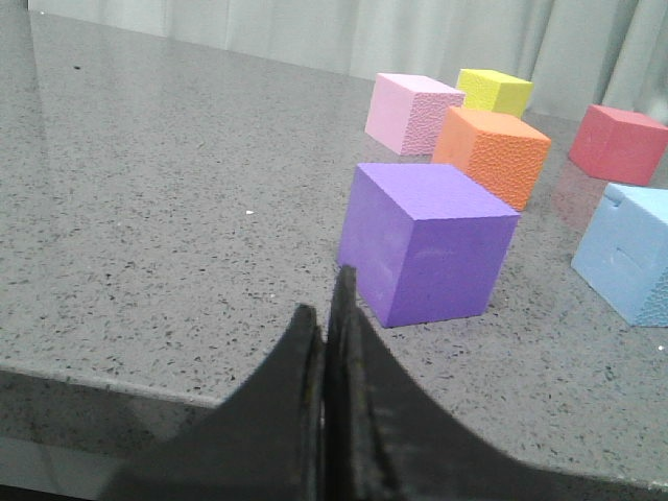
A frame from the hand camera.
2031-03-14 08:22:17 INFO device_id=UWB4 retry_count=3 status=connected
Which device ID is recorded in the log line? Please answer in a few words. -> The device ID is UWB4.
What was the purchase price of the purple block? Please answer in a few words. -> The photo cannot tell.
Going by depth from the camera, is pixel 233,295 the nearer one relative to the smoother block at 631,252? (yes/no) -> yes
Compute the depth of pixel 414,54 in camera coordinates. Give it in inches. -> 28.6 in
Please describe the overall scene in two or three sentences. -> Several solid-coloured blocks, in purple, orange, pink, yellow, red and light blue, rest on the right side of a speckled grey surface. A dark, pointed object, which appears to be part of the gripper, extends upward from the bottom edge of the view. The left side of the surface is largely empty.
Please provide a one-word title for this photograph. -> Blocks
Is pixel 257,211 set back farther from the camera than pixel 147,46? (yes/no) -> no
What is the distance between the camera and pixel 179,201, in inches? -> 12.3 in
